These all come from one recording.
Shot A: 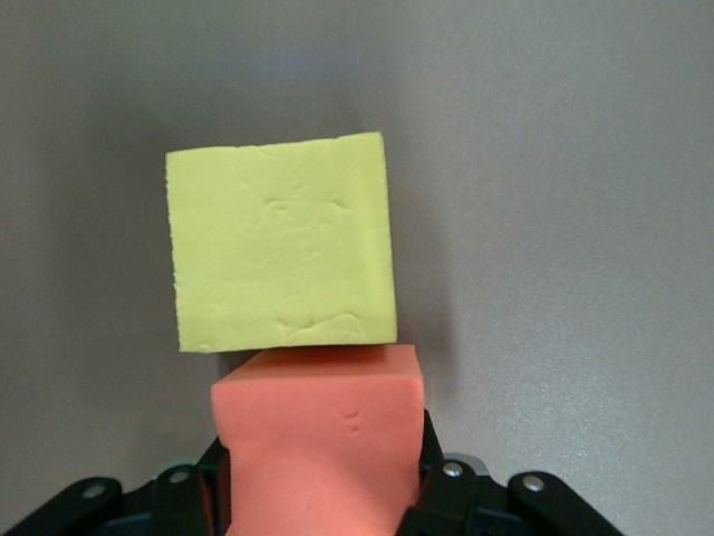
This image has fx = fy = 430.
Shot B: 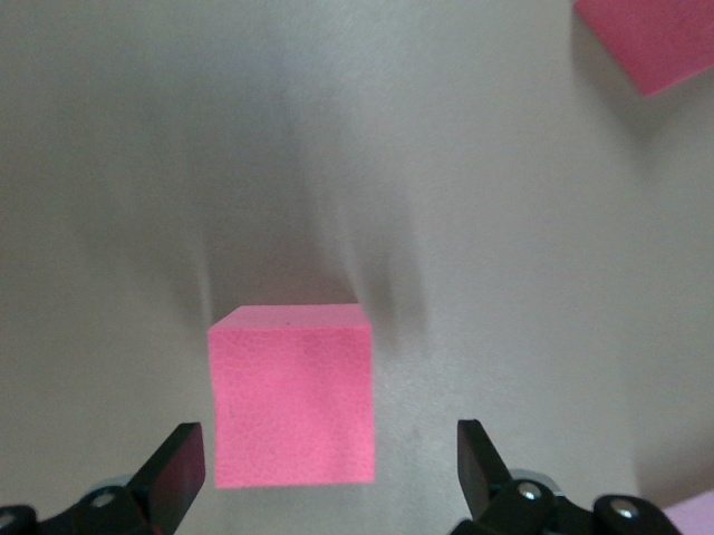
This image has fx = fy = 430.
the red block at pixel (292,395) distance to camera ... 157mm
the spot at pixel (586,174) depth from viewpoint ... 221mm
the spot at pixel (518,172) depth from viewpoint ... 219mm
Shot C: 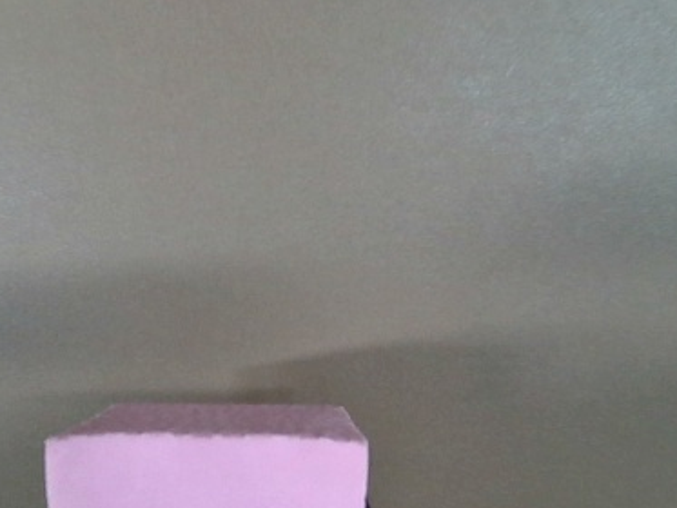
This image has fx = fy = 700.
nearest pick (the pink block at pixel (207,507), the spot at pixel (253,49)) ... The pink block at pixel (207,507)
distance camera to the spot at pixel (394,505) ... 236mm
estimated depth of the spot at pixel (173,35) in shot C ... 223mm
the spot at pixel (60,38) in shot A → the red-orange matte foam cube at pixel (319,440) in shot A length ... 214mm
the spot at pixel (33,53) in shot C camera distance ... 222mm
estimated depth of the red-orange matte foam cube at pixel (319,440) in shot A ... 124mm
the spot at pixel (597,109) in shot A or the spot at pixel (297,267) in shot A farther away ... The spot at pixel (597,109) in shot A
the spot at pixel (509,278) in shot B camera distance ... 221mm
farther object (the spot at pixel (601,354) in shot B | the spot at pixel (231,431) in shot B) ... The spot at pixel (601,354) in shot B
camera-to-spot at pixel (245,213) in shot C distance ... 228mm
